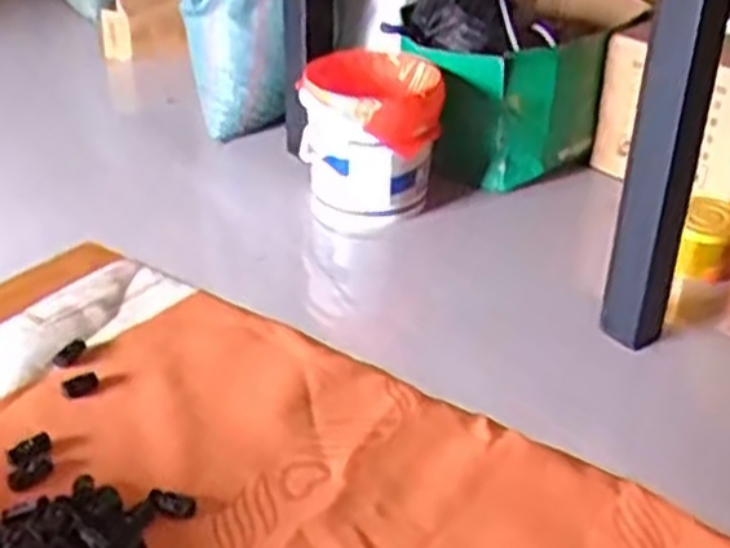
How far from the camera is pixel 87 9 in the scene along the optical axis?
278.8cm

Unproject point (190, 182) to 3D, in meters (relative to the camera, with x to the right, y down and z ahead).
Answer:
(-0.375, -0.196, 2.100)

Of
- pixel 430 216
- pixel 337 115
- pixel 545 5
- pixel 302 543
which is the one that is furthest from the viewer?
pixel 545 5

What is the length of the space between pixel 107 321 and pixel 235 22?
4.754 ft

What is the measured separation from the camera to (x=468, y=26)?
5.988 feet

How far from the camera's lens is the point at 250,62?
205.9 centimetres

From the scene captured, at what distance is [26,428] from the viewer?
2.025 ft

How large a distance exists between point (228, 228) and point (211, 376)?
1.442m

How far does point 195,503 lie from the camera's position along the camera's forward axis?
21.90 inches

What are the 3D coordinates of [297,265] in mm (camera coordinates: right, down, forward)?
(-140, -17, 2029)

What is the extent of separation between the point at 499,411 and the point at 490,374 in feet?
0.282

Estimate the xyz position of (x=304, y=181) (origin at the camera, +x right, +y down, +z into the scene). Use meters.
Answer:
(-0.121, -0.183, 1.938)

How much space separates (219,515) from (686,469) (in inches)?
61.32

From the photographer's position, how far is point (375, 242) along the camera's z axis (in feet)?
6.278

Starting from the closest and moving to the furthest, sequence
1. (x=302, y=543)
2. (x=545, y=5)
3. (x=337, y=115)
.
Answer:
(x=302, y=543) < (x=337, y=115) < (x=545, y=5)

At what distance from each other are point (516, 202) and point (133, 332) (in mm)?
1356

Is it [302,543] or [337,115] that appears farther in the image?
[337,115]

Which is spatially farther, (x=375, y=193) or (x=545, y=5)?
(x=545, y=5)

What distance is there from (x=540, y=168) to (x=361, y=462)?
4.608ft

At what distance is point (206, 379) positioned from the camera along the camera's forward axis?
65.2cm

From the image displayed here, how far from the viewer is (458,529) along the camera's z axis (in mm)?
547

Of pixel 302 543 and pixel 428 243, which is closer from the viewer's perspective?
pixel 302 543

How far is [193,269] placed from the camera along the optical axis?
7.014 ft
